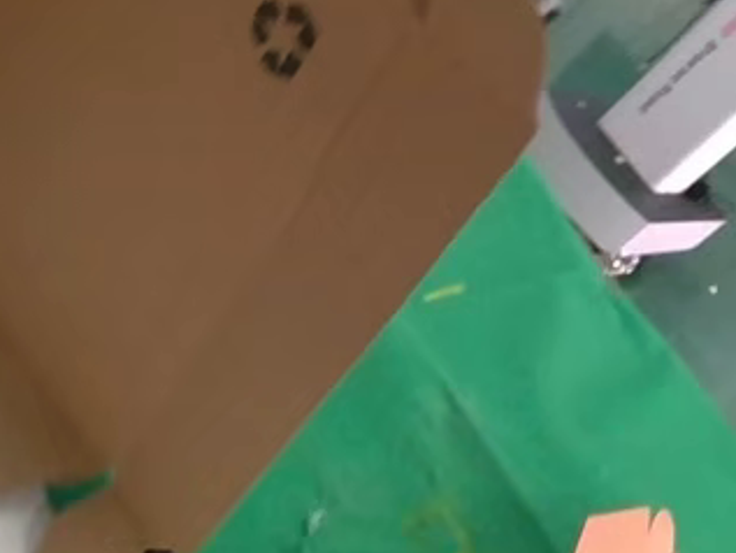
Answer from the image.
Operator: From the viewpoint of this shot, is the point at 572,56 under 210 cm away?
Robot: no
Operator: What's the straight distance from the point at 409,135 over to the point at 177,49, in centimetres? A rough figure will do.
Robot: Looks like 9 cm.
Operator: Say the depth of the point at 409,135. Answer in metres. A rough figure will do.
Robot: That's 0.26 m.
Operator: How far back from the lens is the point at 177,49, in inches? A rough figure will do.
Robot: The camera is 12 in from the point at 177,49.
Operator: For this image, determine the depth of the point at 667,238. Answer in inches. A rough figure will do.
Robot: The point at 667,238 sits about 97 in away.
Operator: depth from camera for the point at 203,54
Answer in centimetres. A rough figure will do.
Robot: That's 30 cm.
